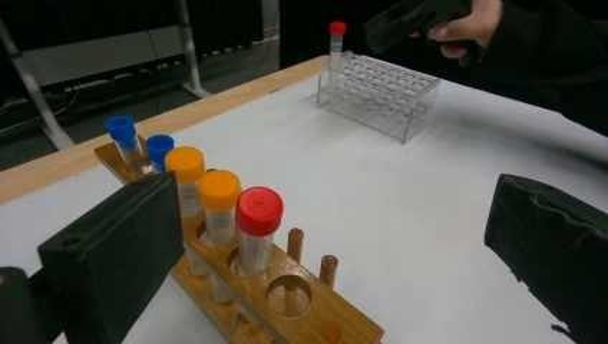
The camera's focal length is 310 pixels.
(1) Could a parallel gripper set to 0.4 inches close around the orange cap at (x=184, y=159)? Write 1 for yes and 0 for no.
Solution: 0
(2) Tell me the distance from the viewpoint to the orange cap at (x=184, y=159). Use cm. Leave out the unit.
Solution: 17
